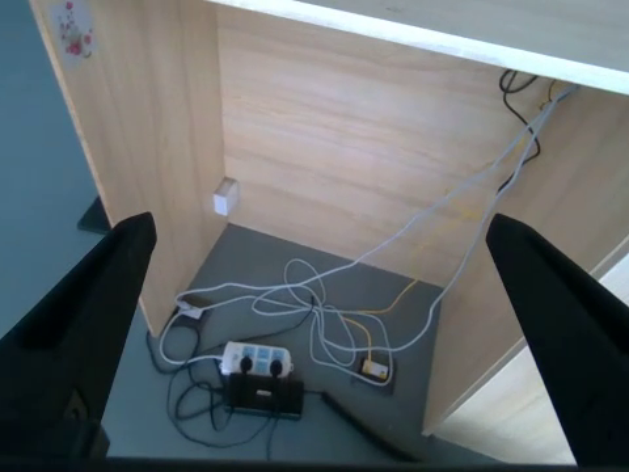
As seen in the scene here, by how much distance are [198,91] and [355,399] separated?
0.819m

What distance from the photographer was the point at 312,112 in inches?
40.32

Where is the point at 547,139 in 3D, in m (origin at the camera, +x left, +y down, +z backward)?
(-0.442, -0.184, -0.855)

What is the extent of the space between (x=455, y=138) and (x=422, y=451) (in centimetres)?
72.7

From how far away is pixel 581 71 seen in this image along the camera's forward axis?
38.3cm

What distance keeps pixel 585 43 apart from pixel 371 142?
2.110 ft

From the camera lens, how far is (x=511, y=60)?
391 millimetres

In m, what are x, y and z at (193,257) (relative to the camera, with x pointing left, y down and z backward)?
(0.336, 0.060, -1.194)

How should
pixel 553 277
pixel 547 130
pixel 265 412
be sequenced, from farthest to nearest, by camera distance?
1. pixel 265 412
2. pixel 547 130
3. pixel 553 277

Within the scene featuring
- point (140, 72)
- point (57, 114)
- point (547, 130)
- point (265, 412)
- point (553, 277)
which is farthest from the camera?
point (57, 114)

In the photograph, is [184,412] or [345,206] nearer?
[184,412]

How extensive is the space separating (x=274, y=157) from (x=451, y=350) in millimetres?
648

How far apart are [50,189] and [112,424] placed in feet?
2.646

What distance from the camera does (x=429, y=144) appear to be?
3.282ft

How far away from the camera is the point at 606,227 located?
22.51 inches

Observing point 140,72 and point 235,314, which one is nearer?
point 140,72

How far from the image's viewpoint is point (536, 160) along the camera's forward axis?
0.875 meters

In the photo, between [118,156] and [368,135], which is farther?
[368,135]

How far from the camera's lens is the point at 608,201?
58.4cm

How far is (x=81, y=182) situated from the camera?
1.408 m

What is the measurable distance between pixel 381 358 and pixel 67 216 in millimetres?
1030

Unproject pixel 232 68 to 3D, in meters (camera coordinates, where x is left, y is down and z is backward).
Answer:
(0.189, -0.383, -0.996)

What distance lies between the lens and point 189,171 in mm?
1009
